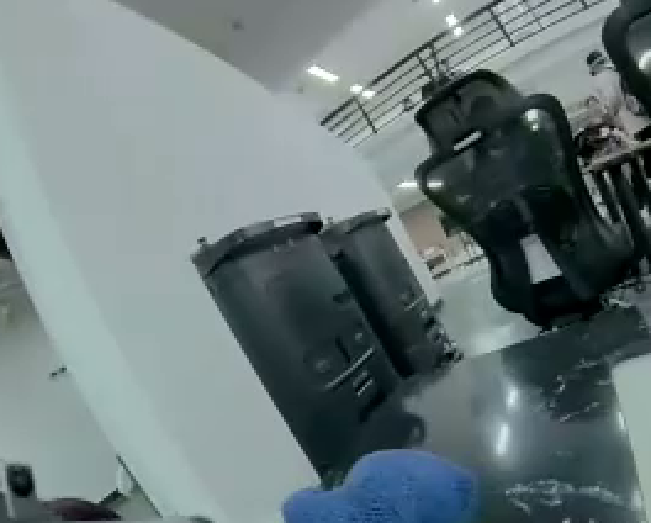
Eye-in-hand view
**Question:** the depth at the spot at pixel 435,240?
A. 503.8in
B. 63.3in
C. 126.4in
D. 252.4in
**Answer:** D.

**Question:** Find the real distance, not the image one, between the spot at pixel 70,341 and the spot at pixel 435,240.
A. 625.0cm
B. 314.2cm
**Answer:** A.

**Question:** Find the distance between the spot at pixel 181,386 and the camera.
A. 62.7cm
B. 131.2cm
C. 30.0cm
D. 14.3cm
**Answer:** A.

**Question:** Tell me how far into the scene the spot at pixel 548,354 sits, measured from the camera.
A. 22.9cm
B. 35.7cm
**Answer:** B.

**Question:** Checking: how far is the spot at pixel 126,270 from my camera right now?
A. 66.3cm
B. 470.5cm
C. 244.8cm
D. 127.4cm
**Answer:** A.

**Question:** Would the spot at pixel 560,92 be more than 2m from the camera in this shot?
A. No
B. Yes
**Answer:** B.

